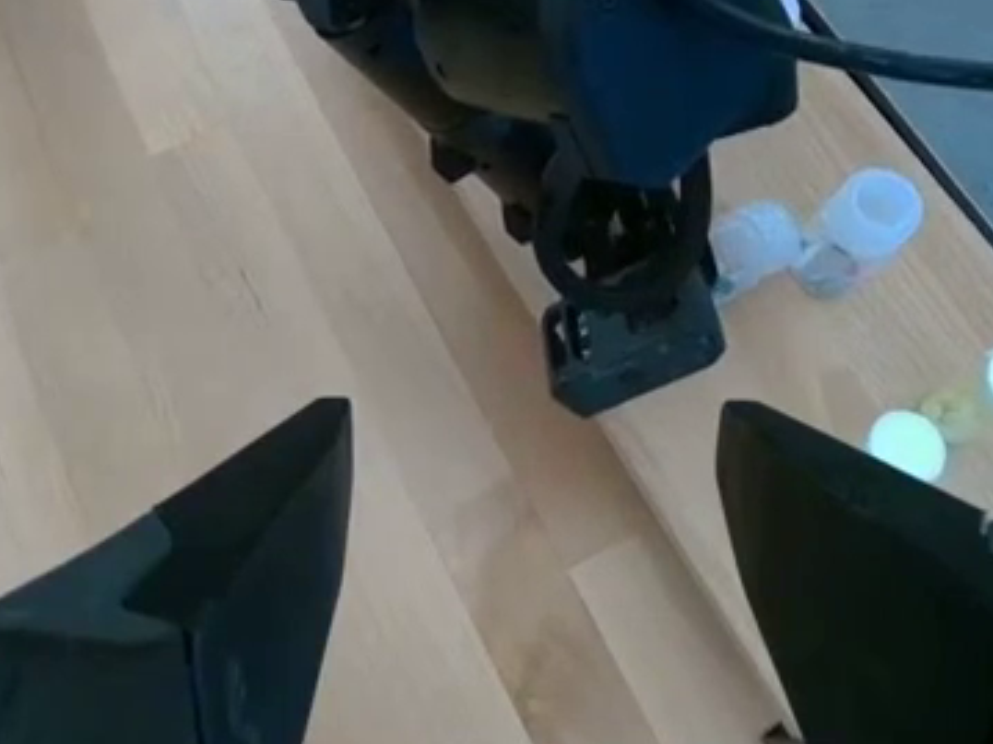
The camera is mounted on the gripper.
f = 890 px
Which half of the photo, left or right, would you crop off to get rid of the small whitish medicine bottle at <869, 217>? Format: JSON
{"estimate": "right"}
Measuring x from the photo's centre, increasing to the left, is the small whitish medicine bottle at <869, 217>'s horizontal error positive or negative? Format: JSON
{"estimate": "negative"}
